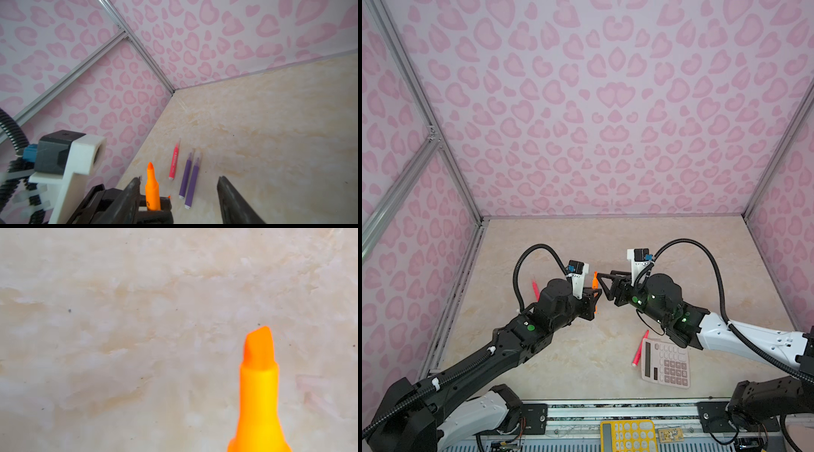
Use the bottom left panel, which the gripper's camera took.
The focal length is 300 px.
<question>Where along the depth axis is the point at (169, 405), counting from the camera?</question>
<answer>11.5 in.</answer>
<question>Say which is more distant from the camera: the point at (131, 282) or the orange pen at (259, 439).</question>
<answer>The point at (131, 282).</answer>
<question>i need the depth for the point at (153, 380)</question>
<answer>11.9 in.</answer>
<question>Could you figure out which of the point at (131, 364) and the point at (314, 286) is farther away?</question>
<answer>The point at (314, 286).</answer>
